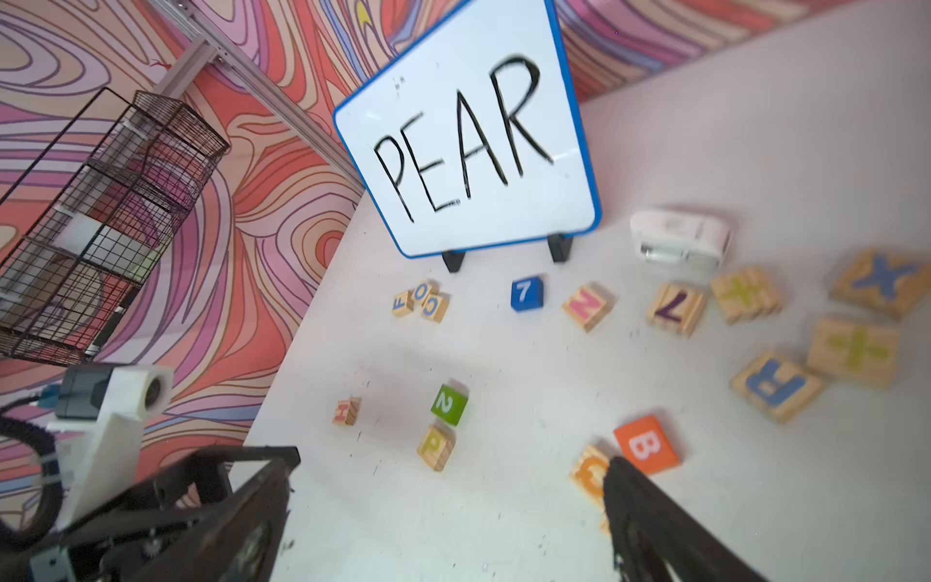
side shift to align with the division-sign block at pixel (586, 306) (centimetres) = right: 12.4
jaw tip to the green painted cube distance (centimetres) = 25.6
forward distance from the gripper tips along the approach axis to the division-sign block at pixel (586, 306) (centimetres) = 20.1
